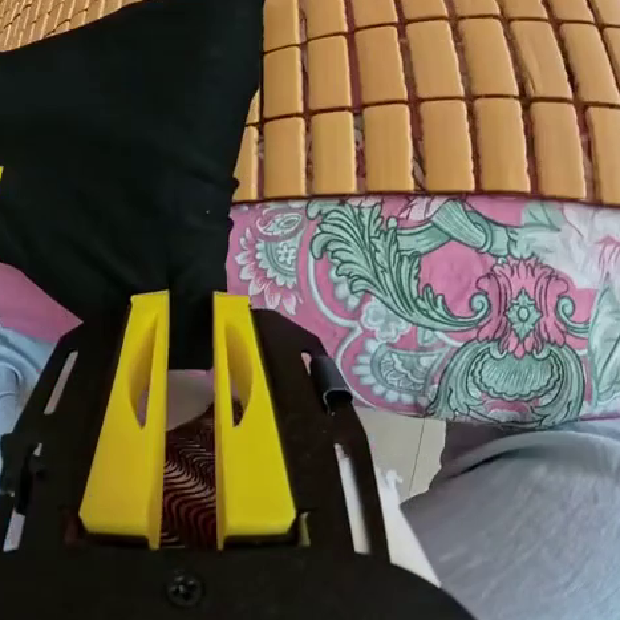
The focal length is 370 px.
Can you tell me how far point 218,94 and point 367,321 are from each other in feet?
0.373

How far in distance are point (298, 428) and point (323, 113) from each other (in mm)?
124

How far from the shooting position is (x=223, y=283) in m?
0.158

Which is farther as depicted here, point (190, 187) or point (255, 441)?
point (190, 187)

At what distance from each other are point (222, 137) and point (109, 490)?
0.466 feet

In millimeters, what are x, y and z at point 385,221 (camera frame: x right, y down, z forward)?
(29, -33, 140)

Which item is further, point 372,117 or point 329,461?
point 372,117

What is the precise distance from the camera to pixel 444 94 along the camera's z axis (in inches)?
4.97

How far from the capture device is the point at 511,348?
13.3cm

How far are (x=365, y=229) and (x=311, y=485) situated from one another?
100 millimetres

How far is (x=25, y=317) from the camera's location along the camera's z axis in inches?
9.46

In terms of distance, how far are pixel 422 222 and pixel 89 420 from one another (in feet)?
0.408

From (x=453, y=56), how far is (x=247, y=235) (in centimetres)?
11.3

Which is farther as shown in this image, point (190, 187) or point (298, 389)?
point (190, 187)

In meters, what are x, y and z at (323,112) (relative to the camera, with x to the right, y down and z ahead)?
(0.009, -0.080, 0.143)

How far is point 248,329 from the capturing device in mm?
101

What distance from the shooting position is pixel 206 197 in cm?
15.1

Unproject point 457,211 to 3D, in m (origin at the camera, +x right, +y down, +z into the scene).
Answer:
(0.055, -0.034, 0.132)

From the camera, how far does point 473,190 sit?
0.417 ft

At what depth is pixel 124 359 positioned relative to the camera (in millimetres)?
82

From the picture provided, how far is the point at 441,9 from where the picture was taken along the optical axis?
0.122 metres
